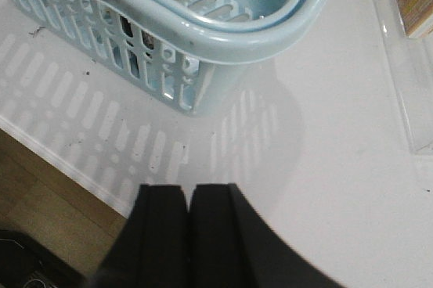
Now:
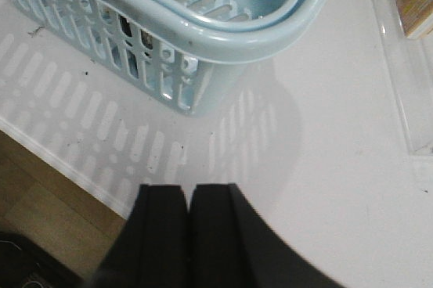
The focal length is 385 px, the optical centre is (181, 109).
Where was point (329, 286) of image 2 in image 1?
on the gripper
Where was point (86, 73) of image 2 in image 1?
[87, 73]
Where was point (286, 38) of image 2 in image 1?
[287, 39]
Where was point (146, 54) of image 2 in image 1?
[147, 54]
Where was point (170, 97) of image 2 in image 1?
[171, 97]
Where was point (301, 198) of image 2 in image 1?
[302, 197]
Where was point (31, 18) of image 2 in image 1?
[32, 18]
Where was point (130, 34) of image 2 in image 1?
[131, 35]
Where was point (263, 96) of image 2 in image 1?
[264, 96]
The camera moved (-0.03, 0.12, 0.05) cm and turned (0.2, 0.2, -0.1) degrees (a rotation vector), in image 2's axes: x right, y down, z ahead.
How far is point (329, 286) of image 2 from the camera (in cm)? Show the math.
Match in image 1: it moves with the camera, so can't triangulate
Depth ≈ 6.9 cm
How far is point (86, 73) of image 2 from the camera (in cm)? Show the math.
Match in image 1: (87, 73)
Lens distortion: small
Corrected for the turn = (87, 73) rotated by (-0.2, -0.2, 0.1) degrees = (86, 74)
Shift in y = 74 - 73 = 1 px, too small to triangulate
Depth ≈ 40.3 cm
